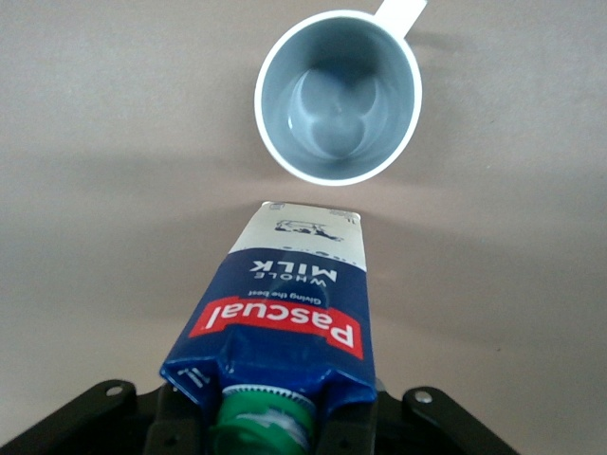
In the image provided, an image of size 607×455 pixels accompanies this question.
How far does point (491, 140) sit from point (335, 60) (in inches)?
5.01

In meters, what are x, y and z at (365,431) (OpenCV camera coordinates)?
(0.014, 0.049, 0.088)

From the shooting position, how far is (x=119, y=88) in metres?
0.282

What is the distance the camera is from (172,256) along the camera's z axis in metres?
0.316

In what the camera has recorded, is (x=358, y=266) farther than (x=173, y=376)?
Yes

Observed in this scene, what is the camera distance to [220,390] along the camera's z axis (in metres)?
0.109

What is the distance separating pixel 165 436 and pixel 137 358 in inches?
11.93

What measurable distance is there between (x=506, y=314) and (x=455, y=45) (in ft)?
0.695

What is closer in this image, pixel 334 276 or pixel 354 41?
pixel 334 276

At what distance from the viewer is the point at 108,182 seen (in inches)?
11.97

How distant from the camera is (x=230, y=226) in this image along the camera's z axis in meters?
0.304

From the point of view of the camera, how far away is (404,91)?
0.662 feet

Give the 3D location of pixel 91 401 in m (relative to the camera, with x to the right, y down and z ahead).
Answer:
(-0.063, 0.050, 0.106)

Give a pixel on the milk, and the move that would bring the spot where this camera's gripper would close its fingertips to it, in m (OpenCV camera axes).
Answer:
(281, 313), offset (0.002, -0.035, -0.042)

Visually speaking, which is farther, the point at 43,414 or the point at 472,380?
the point at 43,414

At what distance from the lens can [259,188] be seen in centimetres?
29.3

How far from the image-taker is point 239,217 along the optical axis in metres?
0.301

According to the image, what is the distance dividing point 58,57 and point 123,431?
0.967ft
